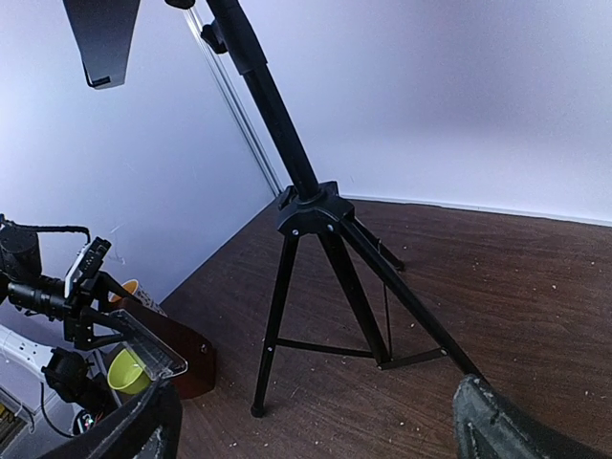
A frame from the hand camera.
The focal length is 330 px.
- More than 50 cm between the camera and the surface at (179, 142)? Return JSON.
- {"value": true}
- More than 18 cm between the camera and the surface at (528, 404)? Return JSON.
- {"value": true}
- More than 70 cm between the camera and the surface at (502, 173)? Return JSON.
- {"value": false}
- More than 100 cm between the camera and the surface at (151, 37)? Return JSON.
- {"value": false}
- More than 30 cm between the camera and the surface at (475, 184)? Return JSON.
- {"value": true}
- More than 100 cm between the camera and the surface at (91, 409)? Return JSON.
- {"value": false}
